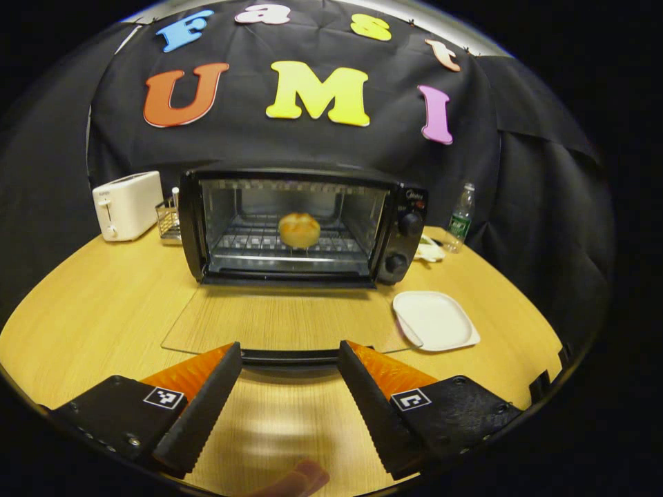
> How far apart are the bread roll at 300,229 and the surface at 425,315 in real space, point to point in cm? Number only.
24.5
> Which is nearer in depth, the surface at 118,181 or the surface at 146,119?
surface at 118,181
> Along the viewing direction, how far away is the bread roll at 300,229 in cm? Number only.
32.9
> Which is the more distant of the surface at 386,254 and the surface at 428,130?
surface at 428,130
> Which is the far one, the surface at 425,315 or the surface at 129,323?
surface at 425,315
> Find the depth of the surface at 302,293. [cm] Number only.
31.6
